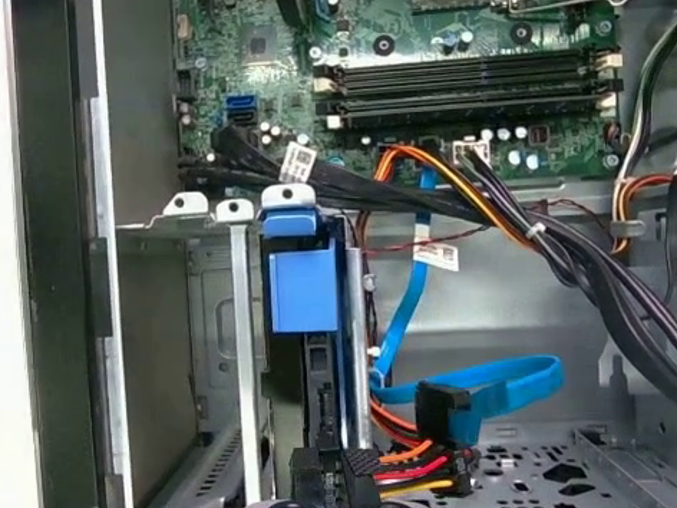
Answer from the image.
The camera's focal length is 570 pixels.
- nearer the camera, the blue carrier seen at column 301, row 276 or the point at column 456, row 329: blue carrier seen at column 301, row 276
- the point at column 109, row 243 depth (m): 0.18
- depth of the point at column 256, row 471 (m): 0.19
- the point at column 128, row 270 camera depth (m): 0.24
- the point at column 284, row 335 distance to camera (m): 0.19
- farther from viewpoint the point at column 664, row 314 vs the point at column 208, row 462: point at column 208, row 462
